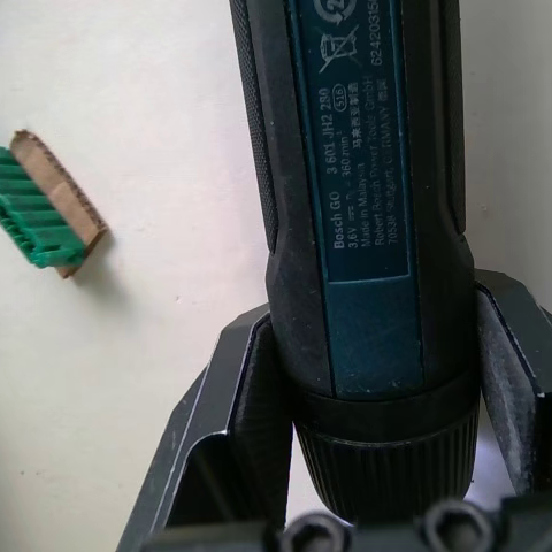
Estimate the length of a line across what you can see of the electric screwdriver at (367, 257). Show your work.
True size ~ 3.3 cm
Endpoints: (268, 263), (468, 251)
Apparent size = sqrt((468 - 268)**2 + (263 - 251)**2) = 200 px
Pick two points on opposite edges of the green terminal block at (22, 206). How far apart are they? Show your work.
True size ~ 1.5 cm
Endpoints: (0, 224), (41, 191)
Apparent size = sqrt((41 - 0)**2 + (224 - 191)**2) = 53 px
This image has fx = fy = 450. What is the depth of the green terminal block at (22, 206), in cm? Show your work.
Distance from the camera = focal length * true size / apparent size = 450 * 1.5 / 53 = 12.7 cm
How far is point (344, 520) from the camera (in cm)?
8.7
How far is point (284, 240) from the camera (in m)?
0.070
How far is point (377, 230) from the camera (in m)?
0.067
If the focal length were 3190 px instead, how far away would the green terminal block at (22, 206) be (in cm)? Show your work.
Distance from the camera = focal length * true size / apparent size = 3190 * 1.5 / 53 = 90.3 cm
